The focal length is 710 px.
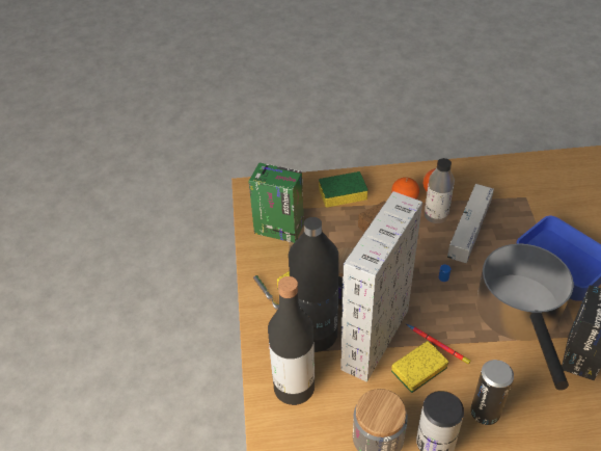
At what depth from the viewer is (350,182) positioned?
1642 mm

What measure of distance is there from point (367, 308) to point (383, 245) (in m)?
0.107

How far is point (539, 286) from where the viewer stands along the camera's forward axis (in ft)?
4.776

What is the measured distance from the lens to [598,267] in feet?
4.878

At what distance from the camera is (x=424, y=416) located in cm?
114.6

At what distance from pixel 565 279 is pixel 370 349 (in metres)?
0.433

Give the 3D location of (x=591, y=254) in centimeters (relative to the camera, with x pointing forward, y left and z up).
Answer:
(150.7, -62.0, -6.1)

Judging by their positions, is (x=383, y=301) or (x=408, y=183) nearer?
(x=383, y=301)

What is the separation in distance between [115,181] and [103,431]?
1.105 m

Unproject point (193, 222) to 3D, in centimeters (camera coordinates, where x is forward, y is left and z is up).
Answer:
(269.9, 40.5, 1.0)

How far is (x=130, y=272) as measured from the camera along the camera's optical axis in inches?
99.86

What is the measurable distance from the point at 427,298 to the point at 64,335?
139.6 cm

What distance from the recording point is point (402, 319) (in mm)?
1405

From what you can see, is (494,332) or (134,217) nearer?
(494,332)

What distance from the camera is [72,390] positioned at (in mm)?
2214

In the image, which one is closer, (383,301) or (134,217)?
(383,301)

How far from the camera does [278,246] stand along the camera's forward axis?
1.558m
